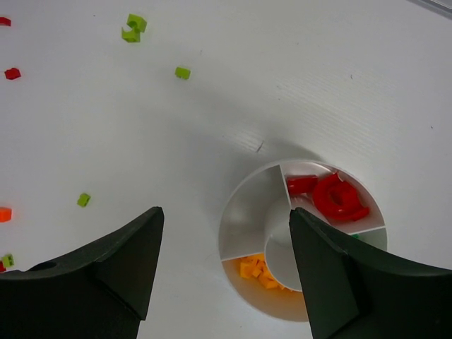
Checking the green brick at [83, 199] against the small red plastic brick at [13, 73], the one nearer my gripper is the green brick.
